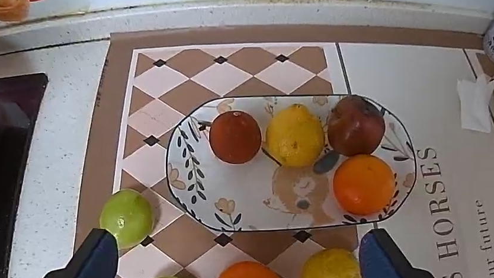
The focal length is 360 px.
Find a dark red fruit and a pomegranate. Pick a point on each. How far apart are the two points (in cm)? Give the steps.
Dark red fruit: pixel (236, 137), depth ≈ 36.5 cm
Pomegranate: pixel (356, 125), depth ≈ 35.9 cm
Gap in the image plane ≈ 12.4 cm
Depth gap = 36.5 - 35.9 = 0.6 cm
Straight-line distance = √(gap in the image plane² + depth gap²) = √(12.4² + 0.6²) = 12.4 cm
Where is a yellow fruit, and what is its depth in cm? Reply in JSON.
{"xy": [330, 276], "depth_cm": 29.9}
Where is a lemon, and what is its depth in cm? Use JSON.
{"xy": [295, 136], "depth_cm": 35.7}
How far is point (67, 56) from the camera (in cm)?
49.9
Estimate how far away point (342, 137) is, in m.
0.37
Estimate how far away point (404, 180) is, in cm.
37.4
